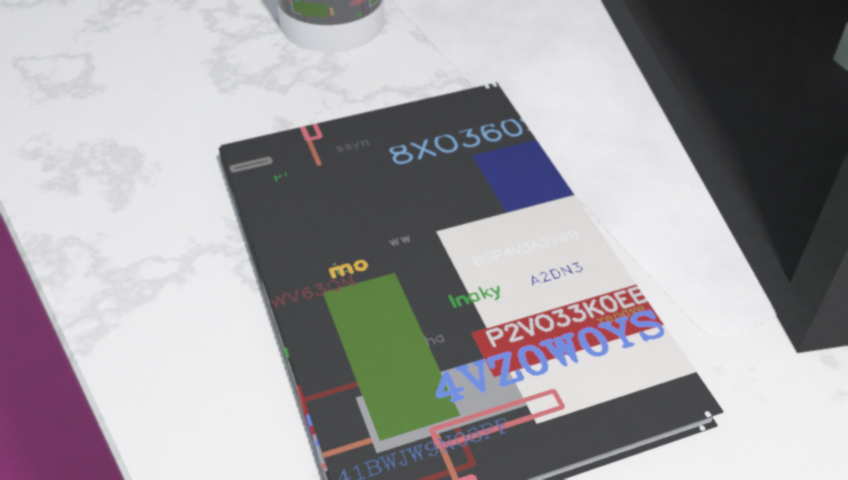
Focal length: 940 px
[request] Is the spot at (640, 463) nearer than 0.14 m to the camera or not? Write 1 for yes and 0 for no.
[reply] 0
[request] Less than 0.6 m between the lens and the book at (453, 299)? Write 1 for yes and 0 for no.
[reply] 1
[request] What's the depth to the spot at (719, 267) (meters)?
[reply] 0.354
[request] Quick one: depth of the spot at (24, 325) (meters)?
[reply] 1.203
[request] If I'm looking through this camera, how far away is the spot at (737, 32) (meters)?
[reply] 0.431
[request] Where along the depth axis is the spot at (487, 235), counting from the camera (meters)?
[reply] 0.353
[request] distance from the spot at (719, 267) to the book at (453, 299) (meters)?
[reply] 0.104
